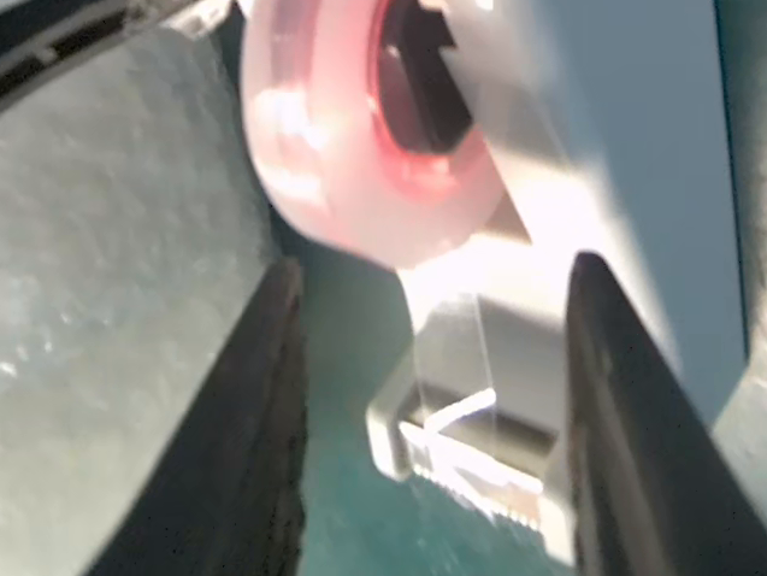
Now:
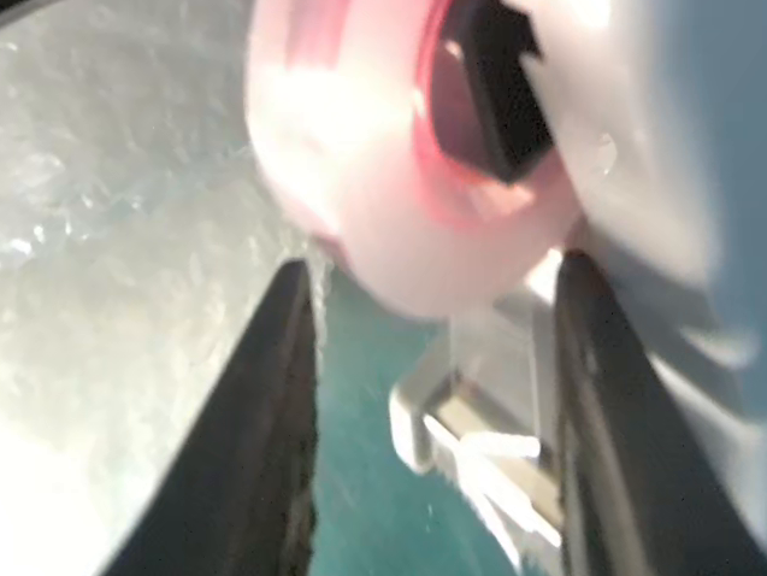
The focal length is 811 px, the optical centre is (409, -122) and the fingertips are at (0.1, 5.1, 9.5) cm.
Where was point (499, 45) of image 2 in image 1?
[423, 45]
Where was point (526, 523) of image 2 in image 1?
[506, 472]
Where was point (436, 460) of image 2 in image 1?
[412, 462]
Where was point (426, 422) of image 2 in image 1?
[401, 428]
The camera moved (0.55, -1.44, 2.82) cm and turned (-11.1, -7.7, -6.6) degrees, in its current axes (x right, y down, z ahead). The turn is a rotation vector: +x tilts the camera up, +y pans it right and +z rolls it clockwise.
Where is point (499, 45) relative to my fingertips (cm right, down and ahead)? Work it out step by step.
Same point in image 1: (423, 45)
Lens distortion: small
Without the rotation = (423, 45) rotated by (11.1, 7.7, 6.6) degrees = (521, -107)
Shift in y = -107 - 45 = -152 px
Pixels from centre = -107 - (-122) = 15 px
Depth = (focal length * move down - pixels from centre * move ahead) / shift = (811 * (-1.44) - 15 * 2.82) / (-152) = (-1167.84 - 42.3) / (-152) = -1210.14 / (-152) = 8.0 cm
Right of the camera = (x - centre x) * depth / focal length = (499 - 409) * 8.0 / 811 = 0.9 cm
Down from the camera = (y - centre y) * depth / focal length = (45 - (-122)) * 8.0 / 811 = 1.6 cm
Offset = (right, down, depth) - fingertips = (0.9, 1.6, 8.0) - (0.1, 5.1, 9.5) = (0.8, -3.5, -1.5) cm
Between the fingers? no
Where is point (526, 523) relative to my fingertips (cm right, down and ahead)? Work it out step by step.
Same point in image 1: (506, 472)
Lens distortion: small
Without the rotation = (506, 472) rotated by (11.1, 7.7, 6.6) degrees = (547, 279)
Shift in y = 279 - 523 = -244 px
Pixels from centre = 279 - (-122) = 401 px
Depth = (focal length * move down - pixels from centre * move ahead) / shift = (811 * (-1.44) - 401 * 2.82) / (-244) = (-1167.84 - 1130.82) / (-244) = -2298.66 / (-244) = 9.4 cm
Right of the camera ~ 1.4 cm
Down from the camera ~ 7.0 cm
Offset = (right, down, depth) - fingertips = (1.4, 7.0, 9.4) - (0.1, 5.1, 9.5) = (1.3, 1.9, -0.1) cm
Between the fingers? maybe
